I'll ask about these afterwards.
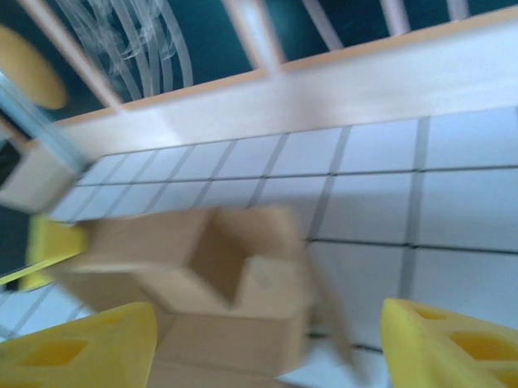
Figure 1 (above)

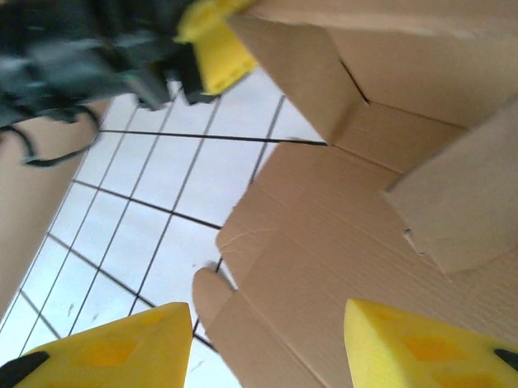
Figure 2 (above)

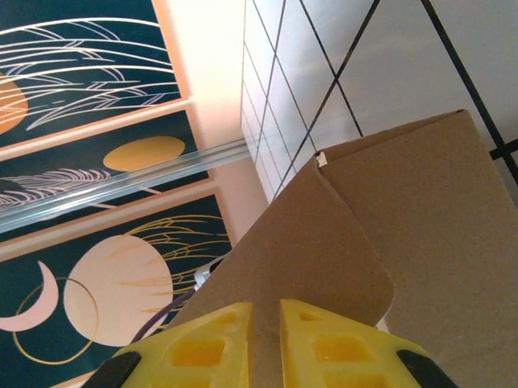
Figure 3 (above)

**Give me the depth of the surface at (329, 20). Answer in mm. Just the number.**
229

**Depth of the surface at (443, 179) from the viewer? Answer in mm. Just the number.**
107

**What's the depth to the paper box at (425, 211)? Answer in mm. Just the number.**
107

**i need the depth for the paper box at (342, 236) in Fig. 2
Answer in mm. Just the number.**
251

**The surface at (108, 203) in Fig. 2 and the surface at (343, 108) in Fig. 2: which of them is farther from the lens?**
surface at (108, 203) in Fig. 2

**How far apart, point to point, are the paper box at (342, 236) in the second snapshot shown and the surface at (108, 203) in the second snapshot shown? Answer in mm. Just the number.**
361

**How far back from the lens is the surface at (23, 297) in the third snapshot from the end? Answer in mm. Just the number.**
511

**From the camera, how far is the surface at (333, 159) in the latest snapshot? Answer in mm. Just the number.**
112

